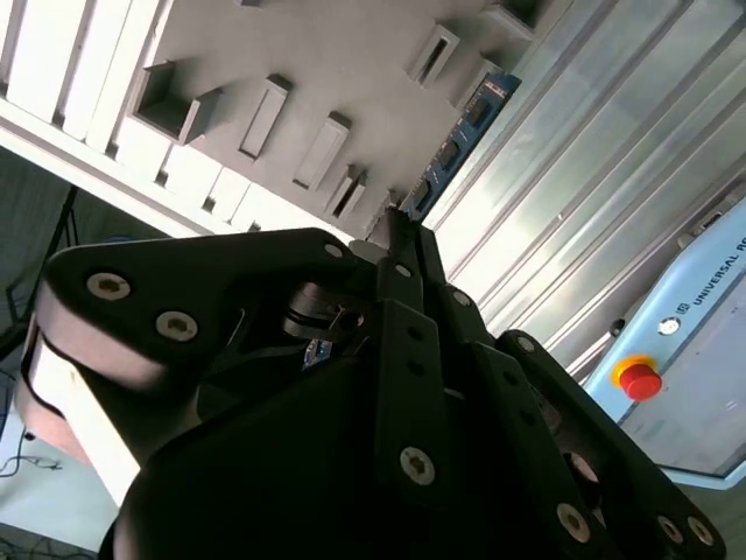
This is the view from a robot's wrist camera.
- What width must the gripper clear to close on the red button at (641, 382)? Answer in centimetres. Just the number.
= 3.0
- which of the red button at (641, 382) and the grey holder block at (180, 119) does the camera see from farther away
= red button
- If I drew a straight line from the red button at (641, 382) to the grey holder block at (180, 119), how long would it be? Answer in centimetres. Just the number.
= 39.4
